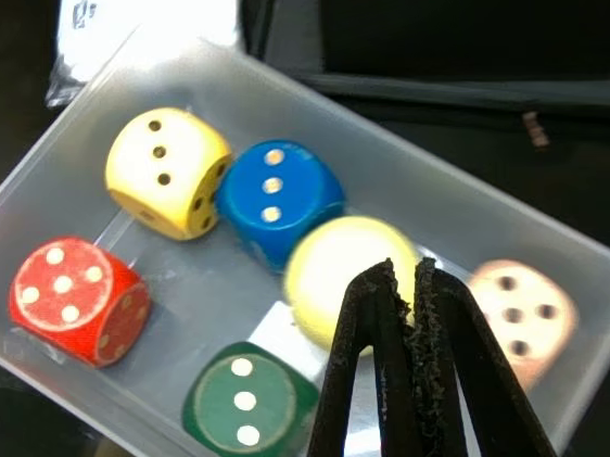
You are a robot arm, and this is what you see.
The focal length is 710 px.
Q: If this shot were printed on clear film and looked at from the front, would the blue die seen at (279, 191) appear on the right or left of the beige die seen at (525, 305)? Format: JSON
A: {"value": "left"}
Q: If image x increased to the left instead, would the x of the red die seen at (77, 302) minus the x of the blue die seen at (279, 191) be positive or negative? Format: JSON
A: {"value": "positive"}
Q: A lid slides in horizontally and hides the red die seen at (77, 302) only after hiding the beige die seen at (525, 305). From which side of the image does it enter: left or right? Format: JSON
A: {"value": "right"}
